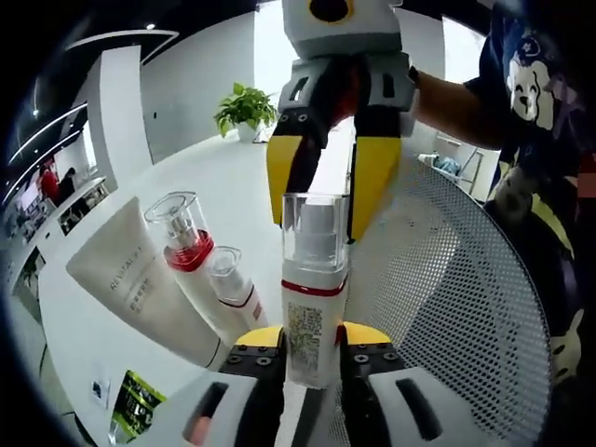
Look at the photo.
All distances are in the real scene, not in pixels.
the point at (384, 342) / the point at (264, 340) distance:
5.8 cm
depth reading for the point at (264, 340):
8.7 cm
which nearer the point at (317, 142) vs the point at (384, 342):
the point at (384, 342)
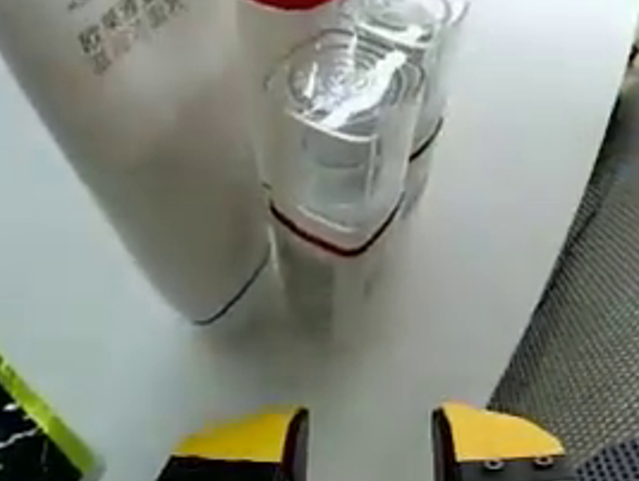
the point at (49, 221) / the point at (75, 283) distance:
3.9 cm
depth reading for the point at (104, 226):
21.9 cm
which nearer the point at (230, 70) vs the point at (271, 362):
the point at (230, 70)
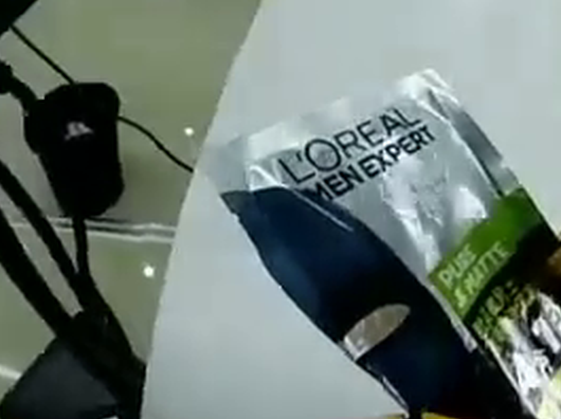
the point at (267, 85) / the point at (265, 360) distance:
26.2 cm
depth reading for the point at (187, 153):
142.4 cm
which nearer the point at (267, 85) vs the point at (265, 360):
the point at (265, 360)
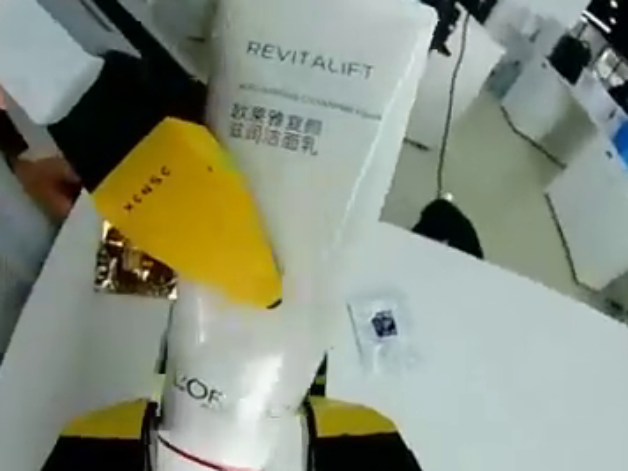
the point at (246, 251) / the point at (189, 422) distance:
5.6 cm
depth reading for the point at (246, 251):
7.5 cm
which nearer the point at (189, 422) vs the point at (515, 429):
the point at (189, 422)
